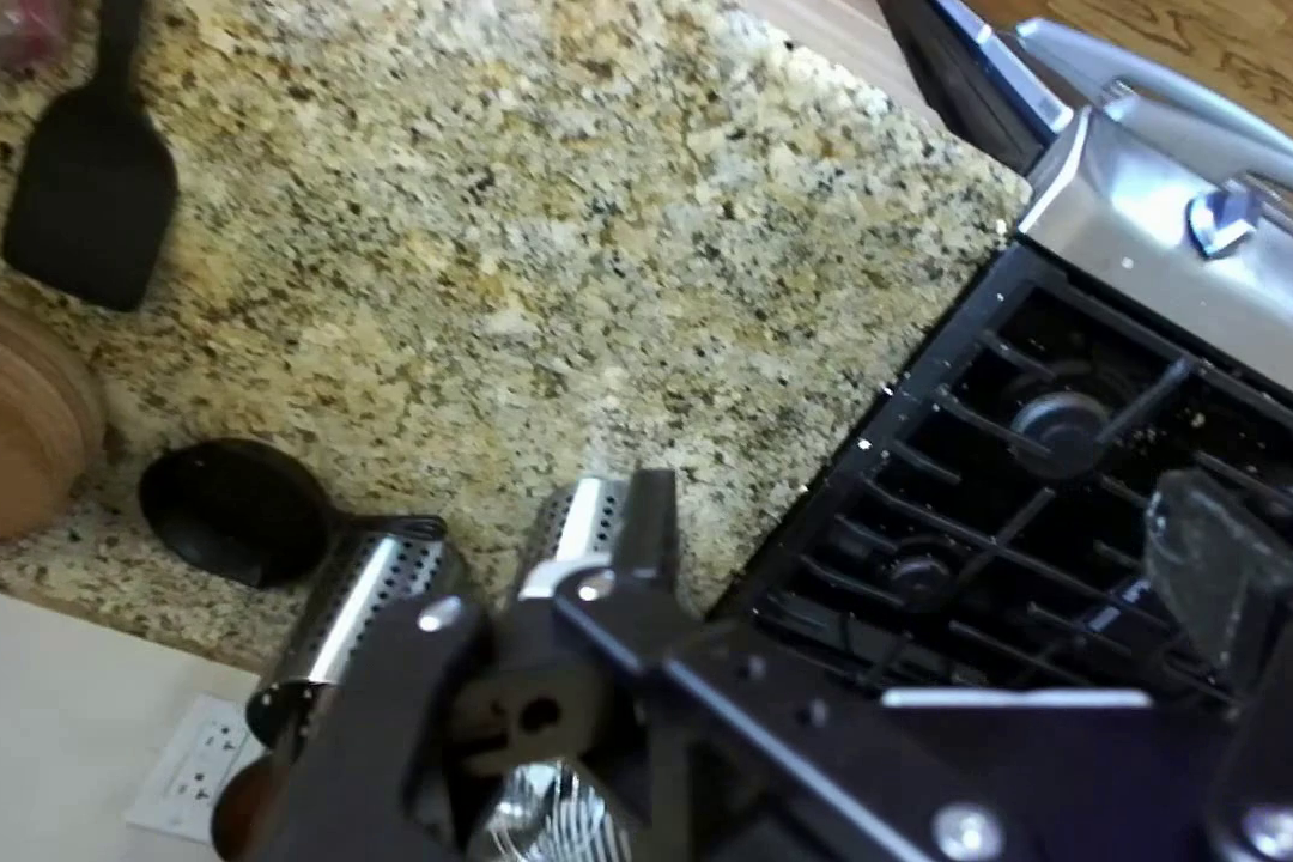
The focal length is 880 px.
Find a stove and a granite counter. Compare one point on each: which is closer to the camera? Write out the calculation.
Stove: at (1058, 479), depth ≈ 74.4 cm
Granite counter: at (522, 238), depth ≈ 63.2 cm
Comparison: 63.2 < 74.4
Closer to the camera: granite counter
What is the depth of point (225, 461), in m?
0.728
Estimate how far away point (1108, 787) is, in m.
0.084
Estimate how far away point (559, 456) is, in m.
0.748
